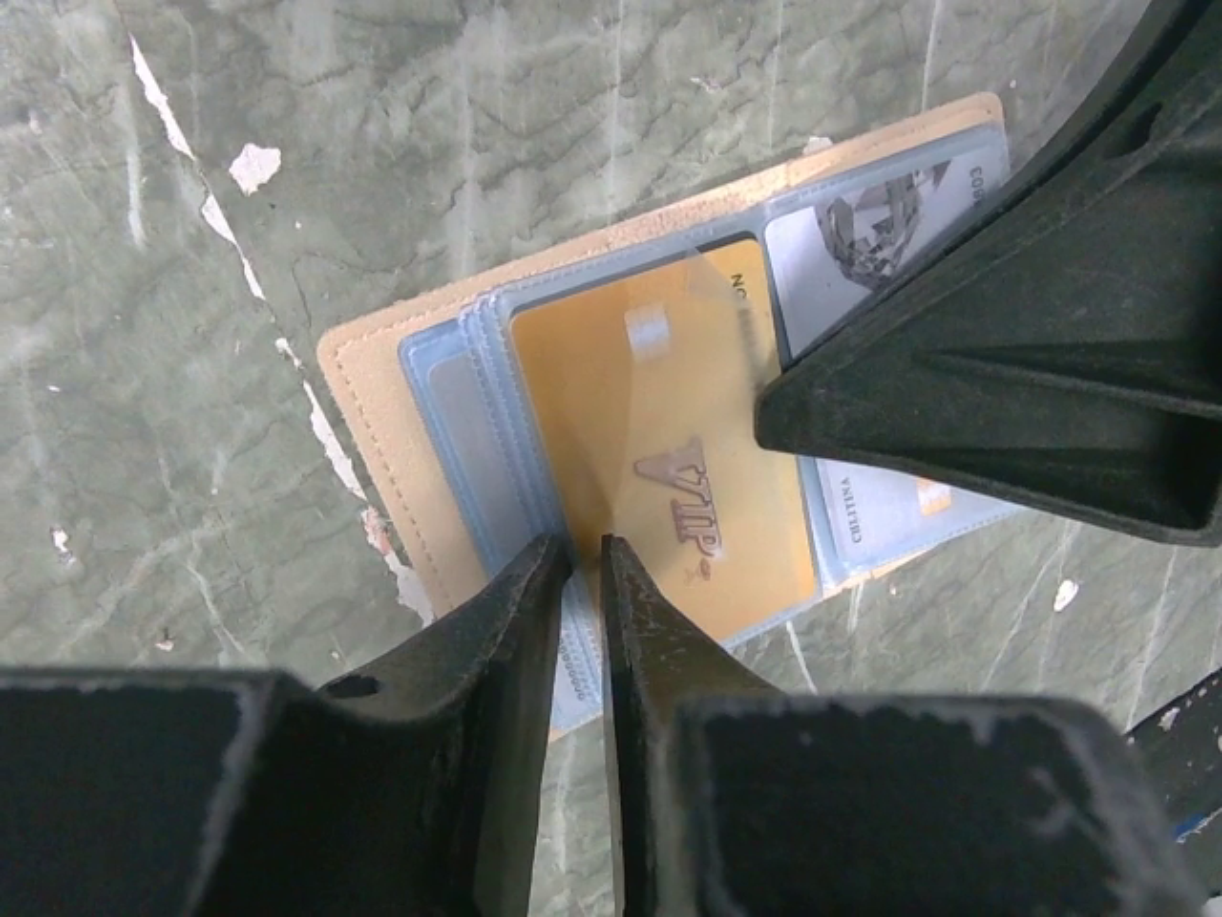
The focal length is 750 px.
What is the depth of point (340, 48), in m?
0.125
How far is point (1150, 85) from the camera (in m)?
0.108
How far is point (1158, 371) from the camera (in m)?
0.124
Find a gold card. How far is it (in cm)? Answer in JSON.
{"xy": [646, 363], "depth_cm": 15.4}
